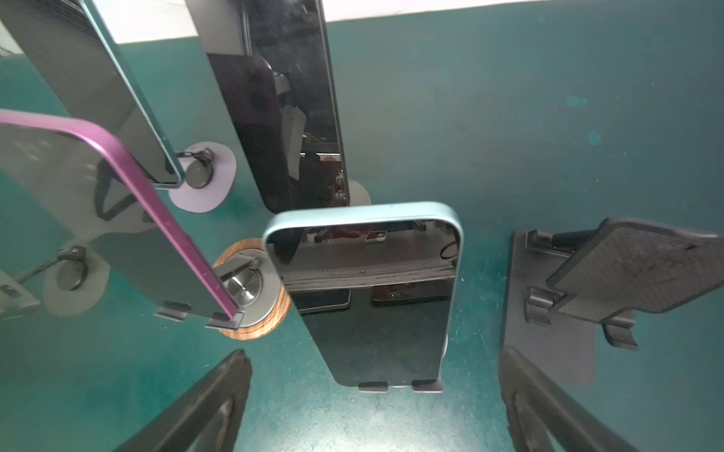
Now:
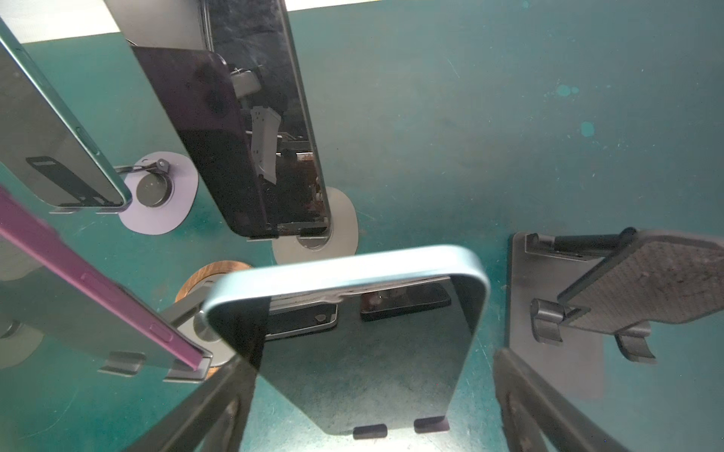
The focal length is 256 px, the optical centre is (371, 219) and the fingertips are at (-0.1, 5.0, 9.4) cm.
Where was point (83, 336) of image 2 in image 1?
[151, 279]
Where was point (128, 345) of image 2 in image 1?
[182, 289]
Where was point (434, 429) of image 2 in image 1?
[428, 389]
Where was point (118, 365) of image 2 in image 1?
[170, 312]
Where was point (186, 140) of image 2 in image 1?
[236, 129]
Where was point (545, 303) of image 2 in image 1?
[537, 290]
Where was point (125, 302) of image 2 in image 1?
[190, 249]
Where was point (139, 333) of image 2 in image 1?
[196, 276]
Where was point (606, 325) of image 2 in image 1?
[592, 313]
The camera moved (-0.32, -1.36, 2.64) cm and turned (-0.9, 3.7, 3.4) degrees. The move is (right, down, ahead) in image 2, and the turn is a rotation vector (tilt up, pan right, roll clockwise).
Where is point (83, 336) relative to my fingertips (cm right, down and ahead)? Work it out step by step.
Match in image 1: (151, 279)
Lens distortion: small, but non-square pixels can throw off triangulation
Depth: about 13.4 cm
Right of the camera: about -15.2 cm
Down from the camera: about 5.8 cm
Offset = (right, down, depth) - fingertips = (-15.2, 5.8, 13.4) - (-0.1, 5.0, 9.4) = (-15.1, 0.8, 4.0) cm
Between the fingers? no
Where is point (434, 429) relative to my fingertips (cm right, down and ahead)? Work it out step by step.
Match in image 1: (428, 389)
Lens distortion: small
Without the rotation = (428, 389) rotated by (0.9, -3.7, -3.4) degrees = (420, 378)
Parallax in y = 378 - 429 = -51 px
Pixels from centre = 378 - 219 = 159 px
Depth = (focal length * move down - pixels from centre * move ahead) / parallax = (256 * (-1.36) - 159 * 2.64) / (-51) = (-348.16 - 419.76) / (-51) = -767.92 / (-51) = 15.1 cm
Right of the camera: about 3.7 cm
Down from the camera: about 11.7 cm
Offset = (right, down, depth) - fingertips = (3.7, 11.7, 15.1) - (-0.1, 5.0, 9.4) = (3.8, 6.7, 5.7) cm
Between the fingers? no
